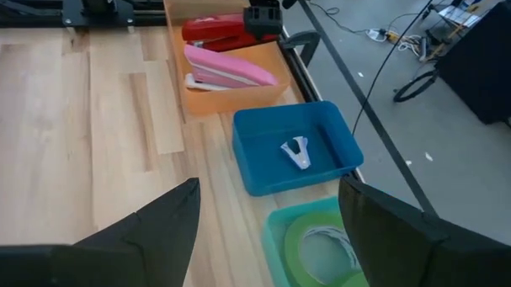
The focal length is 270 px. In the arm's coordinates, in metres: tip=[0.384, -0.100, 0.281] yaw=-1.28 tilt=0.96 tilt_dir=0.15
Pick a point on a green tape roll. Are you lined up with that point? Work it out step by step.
Green tape roll: at (315, 220)
Where the gripper would land if lowered vertically: (211, 280)
Gap right in the image ≈ 0.143 m
Gap up in the image ≈ 0.079 m
Image right, in the arm's axes = (cos(yaw), sin(yaw)) = (cos(-1.28), sin(-1.28)) = (0.287, -0.958)
Image up, in the arm's axes = (-sin(yaw), cos(yaw)) = (0.958, 0.287)
Move = gap right × image right + gap up × image up = 0.143 × (0.287, -0.958) + 0.079 × (0.958, 0.287) = (0.117, -0.114) m
New position = tip + move = (0.384, -0.100) + (0.117, -0.114) = (0.501, -0.214) m
Length of the move = √(0.117² + (-0.114)²) = 0.163 m
Lined up (within 0.02 m)? 0.163 ≥ 0.02, so no
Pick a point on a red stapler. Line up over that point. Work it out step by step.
Red stapler: at (216, 32)
Where the gripper would land if lowered vertically: (211, 280)
Gap right in the image ≈ -0.025 m
Gap up in the image ≈ 0.393 m
Image right, in the arm's axes = (cos(yaw), sin(yaw)) = (cos(-1.28), sin(-1.28)) = (0.287, -0.958)
Image up, in the arm's axes = (-sin(yaw), cos(yaw)) = (0.958, 0.287)
Move = gap right × image right + gap up × image up = -0.025 × (0.287, -0.958) + 0.393 × (0.958, 0.287) = (0.369, 0.137) m
New position = tip + move = (0.384, -0.100) + (0.369, 0.137) = (0.753, 0.037) m
Length of the move = √(0.369² + 0.137²) = 0.394 m
Lined up to begin with (within 0.02 m)? 0.394 ≥ 0.02, so no
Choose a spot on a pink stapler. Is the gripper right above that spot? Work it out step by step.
Pink stapler: at (221, 72)
Where the gripper would land if lowered vertically: (211, 280)
Gap right in the image ≈ -0.011 m, ignoring height (the point only appears right of the landing spot because of the viewpoint)
Gap up in the image ≈ 0.310 m
Image right, in the arm's axes = (cos(yaw), sin(yaw)) = (cos(-1.28), sin(-1.28)) = (0.287, -0.958)
Image up, in the arm's axes = (-sin(yaw), cos(yaw)) = (0.958, 0.287)
Move = gap right × image right + gap up × image up = -0.011 × (0.287, -0.958) + 0.310 × (0.958, 0.287) = (0.294, 0.100) m
New position = tip + move = (0.384, -0.100) + (0.294, 0.100) = (0.678, 0.000) m
Length of the move = √(0.294² + 0.100²) = 0.311 m
Lined up (within 0.02 m)? 0.311 ≥ 0.02, so no
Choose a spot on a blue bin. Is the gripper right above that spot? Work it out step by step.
Blue bin: at (267, 126)
Where the gripper would land if lowered vertically: (211, 280)
Gap right in the image ≈ 0.076 m
Gap up in the image ≈ 0.236 m
Image right, in the arm's axes = (cos(yaw), sin(yaw)) = (cos(-1.28), sin(-1.28)) = (0.287, -0.958)
Image up, in the arm's axes = (-sin(yaw), cos(yaw)) = (0.958, 0.287)
Move = gap right × image right + gap up × image up = 0.076 × (0.287, -0.958) + 0.236 × (0.958, 0.287) = (0.248, -0.005) m
New position = tip + move = (0.384, -0.100) + (0.248, -0.005) = (0.632, -0.105) m
Length of the move = √(0.248² + (-0.005)²) = 0.248 m
Lined up (within 0.02 m)? 0.248 ≥ 0.02, so no
